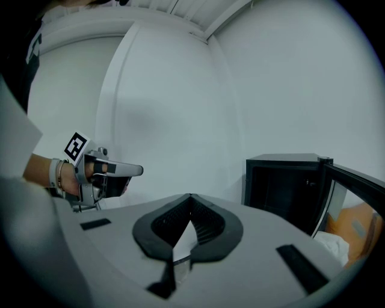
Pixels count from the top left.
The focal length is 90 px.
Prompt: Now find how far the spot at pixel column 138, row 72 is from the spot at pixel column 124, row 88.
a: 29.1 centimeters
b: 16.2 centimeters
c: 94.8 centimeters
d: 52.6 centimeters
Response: b

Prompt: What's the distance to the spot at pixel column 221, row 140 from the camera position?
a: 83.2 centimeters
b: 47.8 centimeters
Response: a

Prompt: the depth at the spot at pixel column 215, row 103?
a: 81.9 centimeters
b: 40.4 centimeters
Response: a

